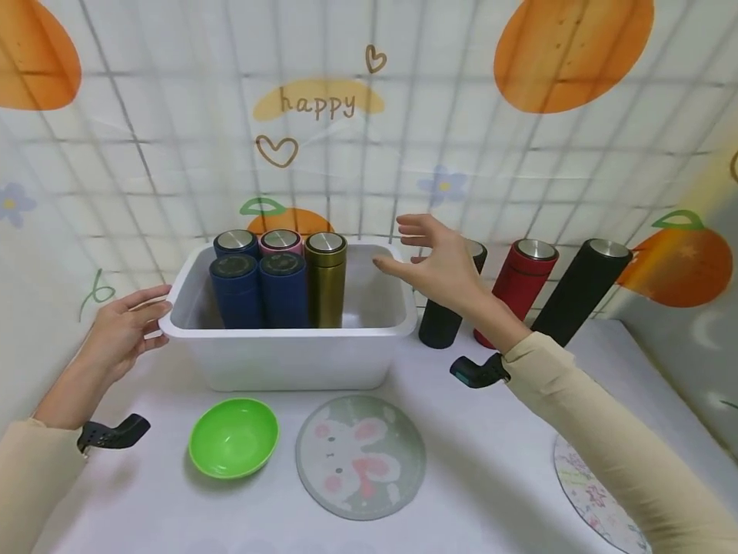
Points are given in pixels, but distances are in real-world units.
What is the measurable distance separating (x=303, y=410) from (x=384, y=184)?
1.282 feet

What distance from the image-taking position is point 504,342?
37.2 cm

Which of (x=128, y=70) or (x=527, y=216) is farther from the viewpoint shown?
(x=527, y=216)

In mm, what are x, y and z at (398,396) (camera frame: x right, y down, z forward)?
(45, 204, 577)

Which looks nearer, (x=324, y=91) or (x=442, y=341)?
(x=324, y=91)

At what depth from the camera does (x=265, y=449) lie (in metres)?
0.460

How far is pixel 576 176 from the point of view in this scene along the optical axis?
0.530 metres

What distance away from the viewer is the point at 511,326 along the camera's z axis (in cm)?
37.2

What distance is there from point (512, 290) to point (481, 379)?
0.255m

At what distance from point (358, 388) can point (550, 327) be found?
1.193 feet

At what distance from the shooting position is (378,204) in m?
0.571

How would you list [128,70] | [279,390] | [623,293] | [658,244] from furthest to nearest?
1. [623,293]
2. [658,244]
3. [279,390]
4. [128,70]

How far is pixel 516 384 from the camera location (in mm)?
374

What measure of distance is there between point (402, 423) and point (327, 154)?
439mm

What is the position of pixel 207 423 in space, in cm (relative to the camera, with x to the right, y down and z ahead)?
(-20.6, 20.8, 45.5)

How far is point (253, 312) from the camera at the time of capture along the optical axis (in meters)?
0.532

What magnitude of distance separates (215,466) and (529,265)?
1.709 ft

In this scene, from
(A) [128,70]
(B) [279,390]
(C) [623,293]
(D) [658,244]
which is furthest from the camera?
(C) [623,293]

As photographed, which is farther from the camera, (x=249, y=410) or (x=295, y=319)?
(x=295, y=319)

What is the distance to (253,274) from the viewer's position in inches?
18.94

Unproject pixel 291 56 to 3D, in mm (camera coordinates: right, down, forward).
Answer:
(-89, -279, 413)

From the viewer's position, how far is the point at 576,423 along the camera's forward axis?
34.5cm

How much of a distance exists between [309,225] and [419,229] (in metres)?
0.209
